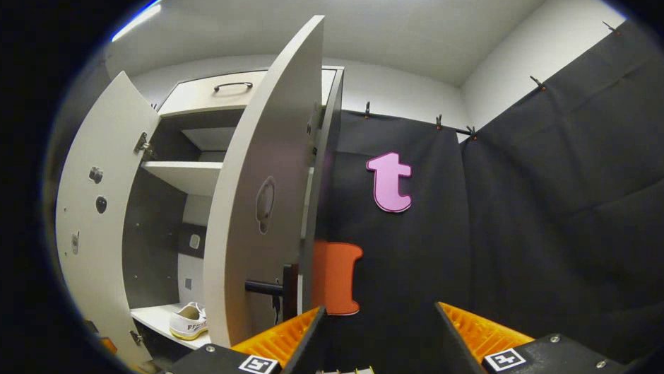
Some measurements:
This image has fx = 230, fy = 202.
Q: I wonder if point (424, 54) is further away from the camera than point (564, 169). (yes/no)
A: Yes
Q: Is point (362, 216) more than 77 inches from where the picture was taken? (yes/no)
A: No
Q: Tell me how far into the scene point (304, 132) sits, measured from the camera.
A: 12.9 inches
Q: how far past point (259, 179) is point (410, 91), depth-wise
A: 58.7 inches
Q: What's the camera's distance to point (533, 292)?
A: 15.3 inches
